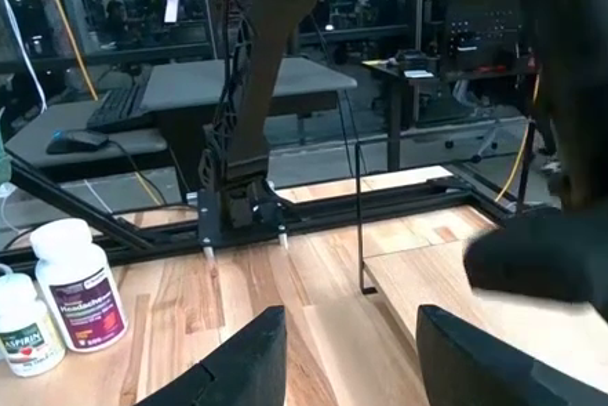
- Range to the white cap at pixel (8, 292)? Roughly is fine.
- 41 cm
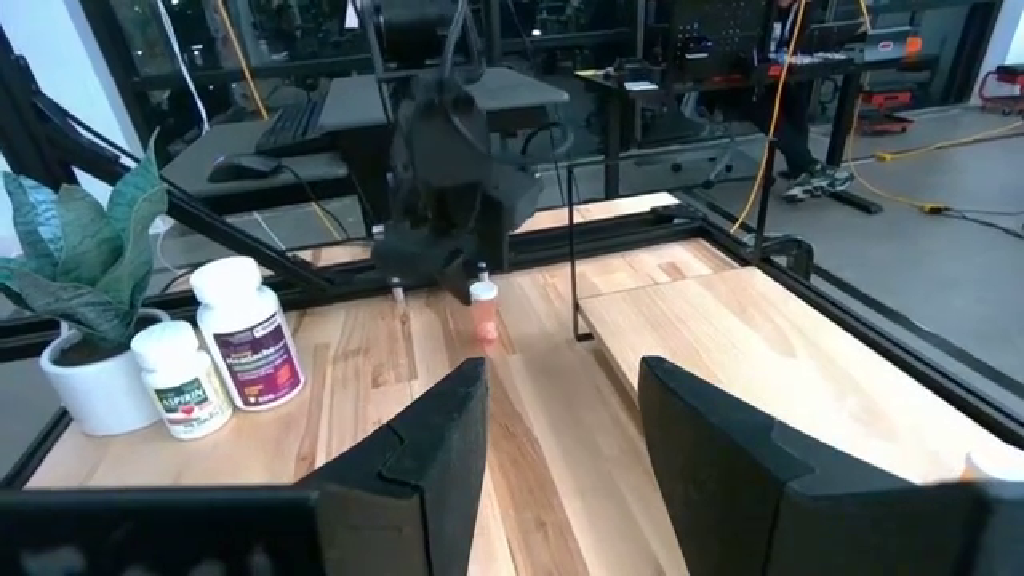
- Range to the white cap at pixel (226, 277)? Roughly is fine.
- 42 cm
